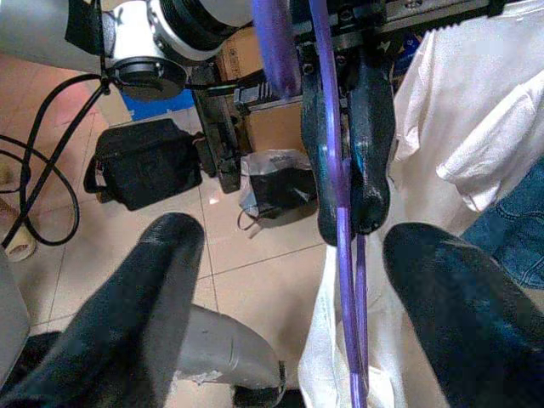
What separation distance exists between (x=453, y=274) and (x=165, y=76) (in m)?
0.29

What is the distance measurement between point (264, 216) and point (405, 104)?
1.796ft

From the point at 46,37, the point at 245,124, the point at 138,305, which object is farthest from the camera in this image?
the point at 245,124

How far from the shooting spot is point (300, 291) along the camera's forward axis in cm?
95.5

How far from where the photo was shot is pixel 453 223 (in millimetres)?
780

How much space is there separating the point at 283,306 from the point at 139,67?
2.544ft

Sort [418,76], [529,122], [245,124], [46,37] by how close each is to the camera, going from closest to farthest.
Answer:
1. [46,37]
2. [529,122]
3. [418,76]
4. [245,124]

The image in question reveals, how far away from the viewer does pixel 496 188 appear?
55.5 cm

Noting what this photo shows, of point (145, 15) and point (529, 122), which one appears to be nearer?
point (145, 15)

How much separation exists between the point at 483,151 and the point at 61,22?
0.56 m

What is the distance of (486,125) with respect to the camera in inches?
20.25

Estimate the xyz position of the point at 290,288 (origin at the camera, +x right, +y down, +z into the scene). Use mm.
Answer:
(54, 248, 966)

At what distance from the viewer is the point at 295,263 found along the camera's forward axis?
1.01 meters

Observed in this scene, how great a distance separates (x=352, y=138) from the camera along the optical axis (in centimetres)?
13.2

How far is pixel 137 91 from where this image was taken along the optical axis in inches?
12.31

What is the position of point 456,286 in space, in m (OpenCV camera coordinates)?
(0.038, 0.018, 0.070)

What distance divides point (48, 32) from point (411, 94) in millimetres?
650

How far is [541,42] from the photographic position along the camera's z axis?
0.54m

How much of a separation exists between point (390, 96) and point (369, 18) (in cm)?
3.1

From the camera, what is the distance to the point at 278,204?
1102 millimetres

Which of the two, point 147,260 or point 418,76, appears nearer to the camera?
point 147,260

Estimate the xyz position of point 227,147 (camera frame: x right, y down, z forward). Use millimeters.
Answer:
(-153, -184, 1210)

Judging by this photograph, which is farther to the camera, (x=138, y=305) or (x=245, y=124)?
(x=245, y=124)
